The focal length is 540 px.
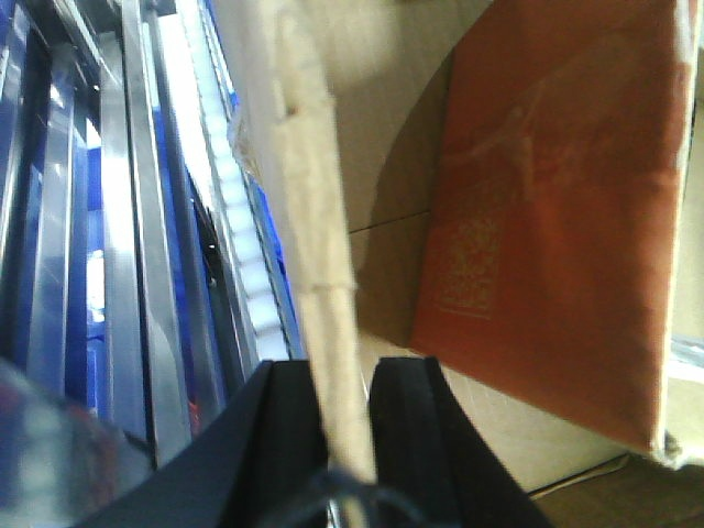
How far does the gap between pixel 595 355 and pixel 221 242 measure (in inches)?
13.93

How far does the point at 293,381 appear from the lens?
0.097 meters

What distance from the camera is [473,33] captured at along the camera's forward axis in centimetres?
26.9

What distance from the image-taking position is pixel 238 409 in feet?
0.288

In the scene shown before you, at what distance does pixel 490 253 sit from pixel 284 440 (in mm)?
163

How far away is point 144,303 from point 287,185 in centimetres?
37.7

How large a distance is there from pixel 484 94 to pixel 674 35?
0.356ft

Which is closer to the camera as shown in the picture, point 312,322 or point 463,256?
point 312,322

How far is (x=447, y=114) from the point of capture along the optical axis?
0.943ft

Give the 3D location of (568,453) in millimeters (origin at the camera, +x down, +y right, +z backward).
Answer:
(114, 121, -290)

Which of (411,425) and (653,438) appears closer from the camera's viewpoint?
(411,425)

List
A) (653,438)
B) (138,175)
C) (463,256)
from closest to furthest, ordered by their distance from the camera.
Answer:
(653,438), (463,256), (138,175)

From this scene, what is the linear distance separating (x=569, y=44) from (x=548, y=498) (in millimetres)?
224

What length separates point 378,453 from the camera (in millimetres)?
83

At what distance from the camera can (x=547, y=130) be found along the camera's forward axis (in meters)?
0.202

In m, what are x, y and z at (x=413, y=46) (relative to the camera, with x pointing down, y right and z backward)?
(-0.100, 0.038, -0.285)

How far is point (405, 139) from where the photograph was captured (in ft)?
0.945

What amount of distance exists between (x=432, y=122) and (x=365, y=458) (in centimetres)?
23.5

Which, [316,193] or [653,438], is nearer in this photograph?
[316,193]

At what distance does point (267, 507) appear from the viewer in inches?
2.86

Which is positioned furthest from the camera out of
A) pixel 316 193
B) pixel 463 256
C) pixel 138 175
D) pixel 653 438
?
pixel 138 175

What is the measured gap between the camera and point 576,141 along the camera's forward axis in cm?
18.2

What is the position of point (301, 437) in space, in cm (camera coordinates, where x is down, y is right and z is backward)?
(3.1, -0.6, -8.4)
